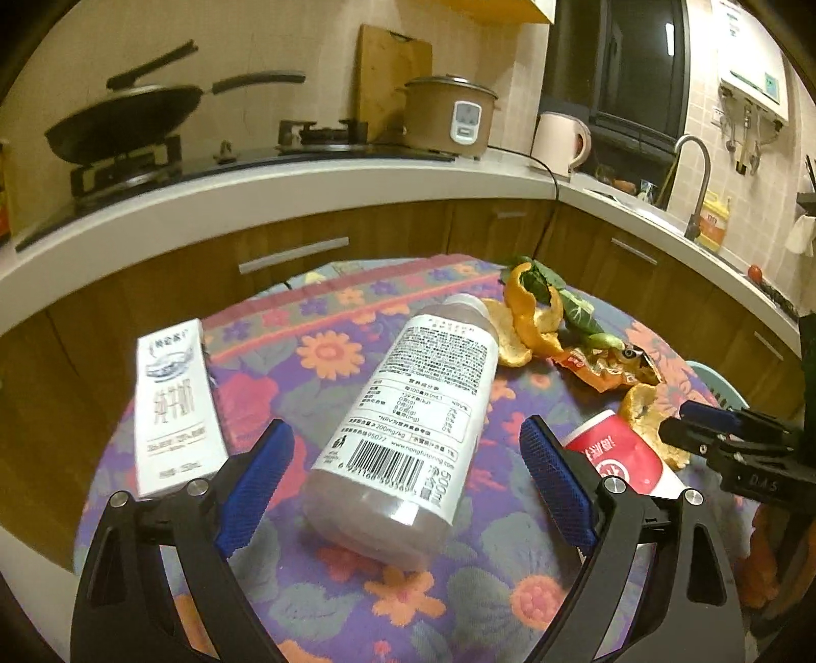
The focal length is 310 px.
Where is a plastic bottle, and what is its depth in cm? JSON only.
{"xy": [383, 486], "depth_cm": 10.0}
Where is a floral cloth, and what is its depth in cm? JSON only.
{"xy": [296, 355], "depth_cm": 23.5}
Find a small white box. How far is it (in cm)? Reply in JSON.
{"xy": [177, 431], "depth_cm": 12.6}
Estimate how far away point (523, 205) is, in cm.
66.3
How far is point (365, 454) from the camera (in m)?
0.111
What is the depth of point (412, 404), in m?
0.132
